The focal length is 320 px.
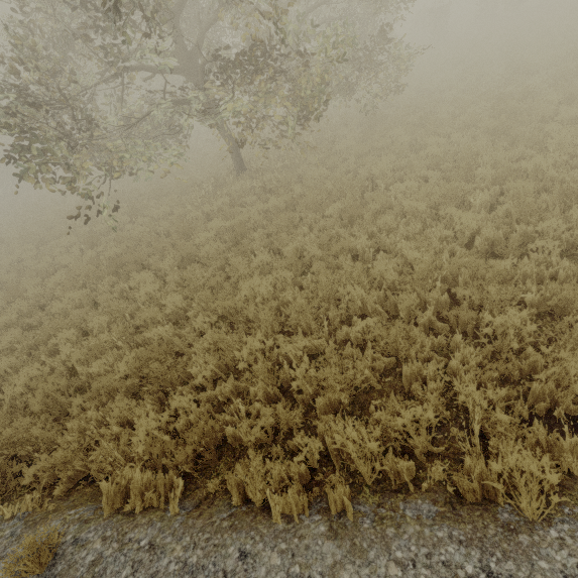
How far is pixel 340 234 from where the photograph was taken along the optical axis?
745 cm

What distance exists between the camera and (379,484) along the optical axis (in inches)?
133

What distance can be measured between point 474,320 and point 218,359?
391 centimetres

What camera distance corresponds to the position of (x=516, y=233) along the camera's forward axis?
18.5 feet

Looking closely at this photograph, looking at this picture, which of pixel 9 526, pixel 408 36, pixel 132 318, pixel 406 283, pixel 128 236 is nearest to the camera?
pixel 9 526

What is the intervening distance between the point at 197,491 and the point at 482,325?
14.0 ft

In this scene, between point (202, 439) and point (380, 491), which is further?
point (202, 439)

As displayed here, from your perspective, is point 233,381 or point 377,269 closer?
point 233,381

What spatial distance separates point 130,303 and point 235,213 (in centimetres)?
401

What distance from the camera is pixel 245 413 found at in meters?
4.67

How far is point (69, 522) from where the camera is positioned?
378 cm

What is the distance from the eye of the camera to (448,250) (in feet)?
19.6

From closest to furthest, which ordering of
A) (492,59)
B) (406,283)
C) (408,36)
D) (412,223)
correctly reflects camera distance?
(406,283), (412,223), (492,59), (408,36)

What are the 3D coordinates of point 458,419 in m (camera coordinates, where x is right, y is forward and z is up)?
(1.99, 3.76, -1.53)

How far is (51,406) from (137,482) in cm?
286

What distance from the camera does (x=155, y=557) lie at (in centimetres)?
311

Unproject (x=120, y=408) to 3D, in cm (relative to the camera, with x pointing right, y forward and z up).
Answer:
(-258, 496, -182)

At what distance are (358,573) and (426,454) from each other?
1450 millimetres

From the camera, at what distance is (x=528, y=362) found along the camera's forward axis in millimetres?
3795

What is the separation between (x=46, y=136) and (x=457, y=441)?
9083 mm

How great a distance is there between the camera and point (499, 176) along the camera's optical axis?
7115 millimetres

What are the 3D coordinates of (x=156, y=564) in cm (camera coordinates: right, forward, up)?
(-125, 305, -260)

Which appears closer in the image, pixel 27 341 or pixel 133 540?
pixel 133 540
